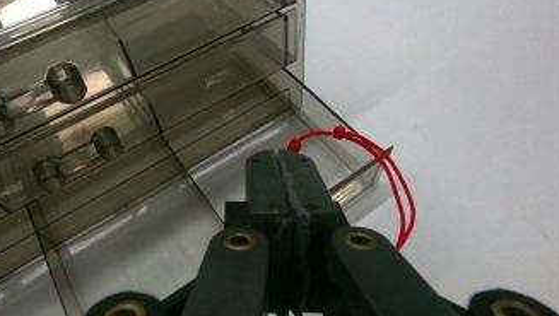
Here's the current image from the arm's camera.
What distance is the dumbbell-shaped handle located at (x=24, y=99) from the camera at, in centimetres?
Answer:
About 11.4 centimetres
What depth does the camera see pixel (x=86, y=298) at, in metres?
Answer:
About 0.161 metres
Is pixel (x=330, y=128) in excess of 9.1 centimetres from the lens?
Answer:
Yes
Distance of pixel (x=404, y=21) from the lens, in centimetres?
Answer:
About 27.9 centimetres
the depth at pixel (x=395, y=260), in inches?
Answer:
About 2.5 inches
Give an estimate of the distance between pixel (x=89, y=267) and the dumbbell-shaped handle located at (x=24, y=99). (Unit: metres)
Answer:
About 0.090 metres
